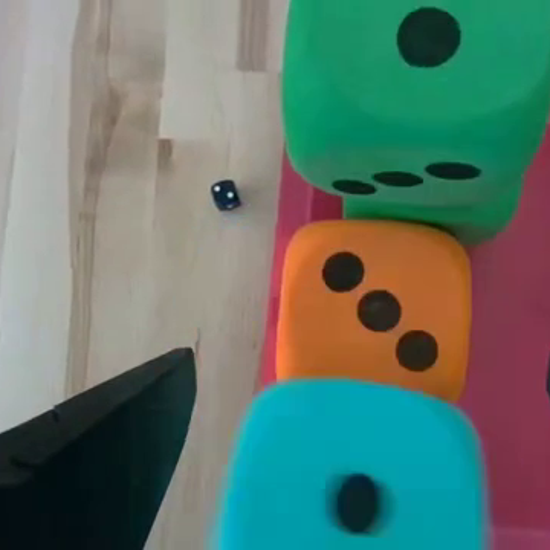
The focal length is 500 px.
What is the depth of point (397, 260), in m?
0.20
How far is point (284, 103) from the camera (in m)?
0.15
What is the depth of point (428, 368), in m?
0.20
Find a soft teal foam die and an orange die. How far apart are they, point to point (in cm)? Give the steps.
Soft teal foam die: at (349, 465), depth ≈ 14.5 cm
Orange die: at (372, 312), depth ≈ 20.0 cm
Gap across the image ≈ 4.3 cm
Depth gap = 20.0 − 14.5 = 5.5 cm
Total distance = √(gap across the image² + depth gap²) = √(4.3² + 5.5²) = 7.0 cm
